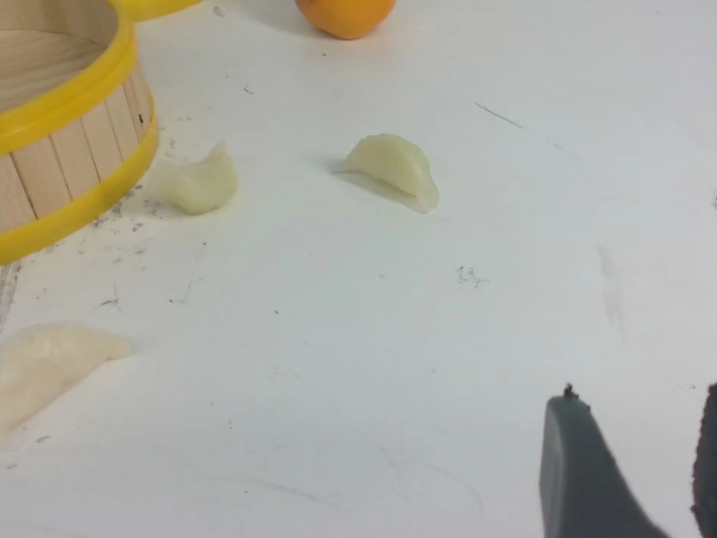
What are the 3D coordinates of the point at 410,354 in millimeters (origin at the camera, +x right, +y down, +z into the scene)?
(21, 35, 274)

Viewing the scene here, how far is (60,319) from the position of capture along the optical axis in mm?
297

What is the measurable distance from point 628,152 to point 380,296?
179mm

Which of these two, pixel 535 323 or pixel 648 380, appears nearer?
pixel 648 380

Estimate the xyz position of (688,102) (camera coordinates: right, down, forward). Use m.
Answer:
(0.203, -0.102, 0.416)

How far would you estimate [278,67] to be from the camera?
0.470 m

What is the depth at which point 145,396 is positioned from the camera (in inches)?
10.39

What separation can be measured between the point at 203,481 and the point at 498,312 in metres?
0.137

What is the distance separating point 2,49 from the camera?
0.428 metres

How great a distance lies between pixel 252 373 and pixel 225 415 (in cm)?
2.1

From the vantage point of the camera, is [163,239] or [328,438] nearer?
[328,438]

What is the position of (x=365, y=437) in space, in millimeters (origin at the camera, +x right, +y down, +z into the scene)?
(3, 61, 245)

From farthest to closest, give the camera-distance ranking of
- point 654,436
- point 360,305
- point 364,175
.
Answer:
point 364,175, point 360,305, point 654,436

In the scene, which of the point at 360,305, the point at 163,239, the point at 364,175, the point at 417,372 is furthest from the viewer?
the point at 364,175

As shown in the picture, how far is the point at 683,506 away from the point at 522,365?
7.5 cm

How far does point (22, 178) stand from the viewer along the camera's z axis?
0.309 m

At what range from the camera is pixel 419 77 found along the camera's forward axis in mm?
454

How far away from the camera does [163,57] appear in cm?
48.6

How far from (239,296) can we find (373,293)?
2.35 inches

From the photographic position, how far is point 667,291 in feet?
0.967

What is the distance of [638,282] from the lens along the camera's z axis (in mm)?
300

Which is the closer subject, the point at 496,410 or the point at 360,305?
the point at 496,410

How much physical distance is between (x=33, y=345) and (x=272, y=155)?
179 mm
